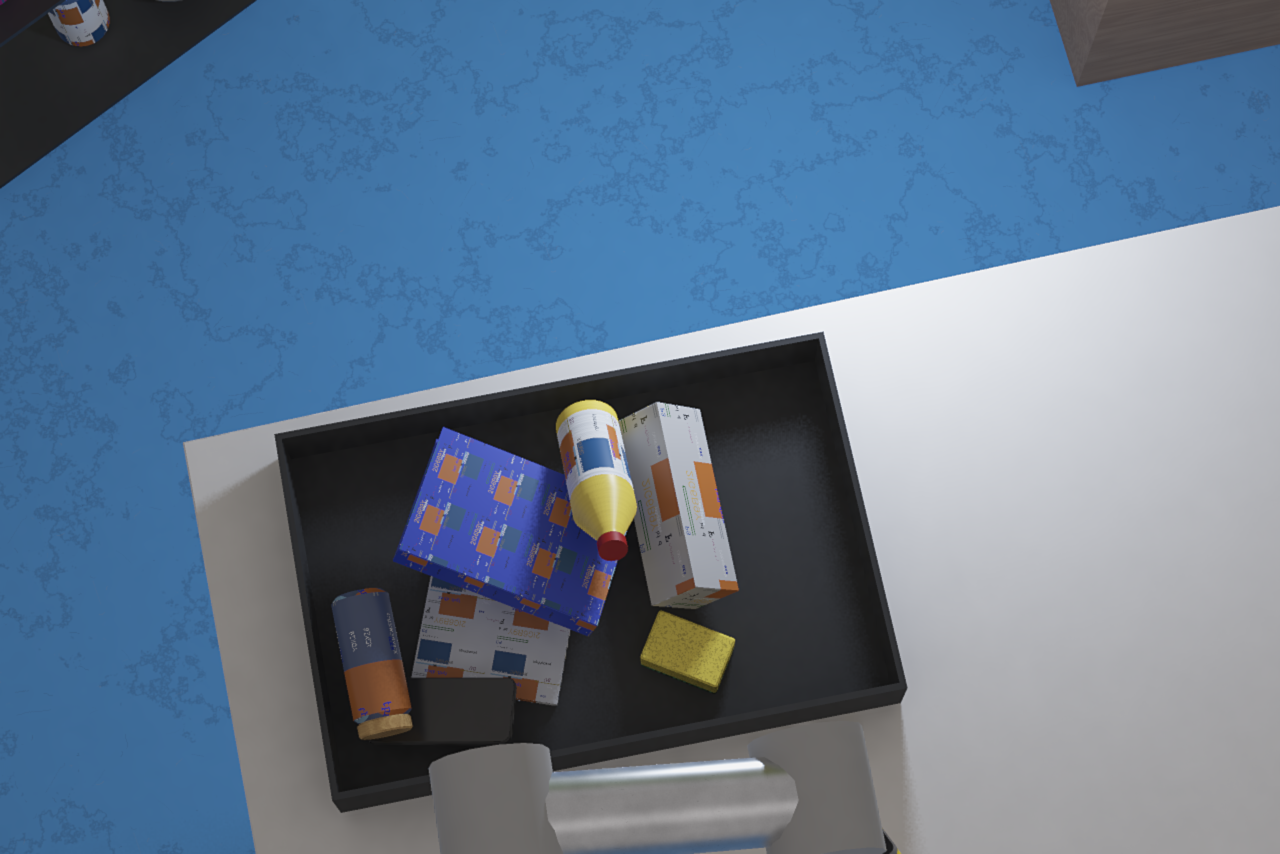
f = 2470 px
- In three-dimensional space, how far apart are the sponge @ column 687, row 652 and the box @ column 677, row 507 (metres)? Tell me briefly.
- approx 0.15 m
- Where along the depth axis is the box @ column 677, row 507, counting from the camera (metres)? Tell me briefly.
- 2.59 m or so.
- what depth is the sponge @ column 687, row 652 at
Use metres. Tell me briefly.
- Depth: 2.59 m.
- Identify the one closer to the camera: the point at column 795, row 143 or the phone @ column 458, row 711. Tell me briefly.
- Going with the phone @ column 458, row 711.
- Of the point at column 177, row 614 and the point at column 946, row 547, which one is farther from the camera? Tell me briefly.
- That would be the point at column 177, row 614.
